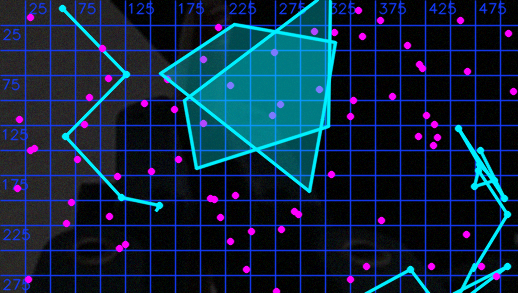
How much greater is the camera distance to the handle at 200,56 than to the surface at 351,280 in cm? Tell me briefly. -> 2.6 cm more distance.
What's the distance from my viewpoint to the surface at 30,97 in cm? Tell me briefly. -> Somewhere near 39.6 cm.
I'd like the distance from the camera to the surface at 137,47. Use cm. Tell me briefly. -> That's 59.3 cm.
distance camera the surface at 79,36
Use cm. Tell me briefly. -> That's 51.7 cm.
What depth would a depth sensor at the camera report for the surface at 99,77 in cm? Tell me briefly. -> Looks like 49.2 cm.
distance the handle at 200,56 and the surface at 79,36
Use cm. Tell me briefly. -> roughly 45.4 cm
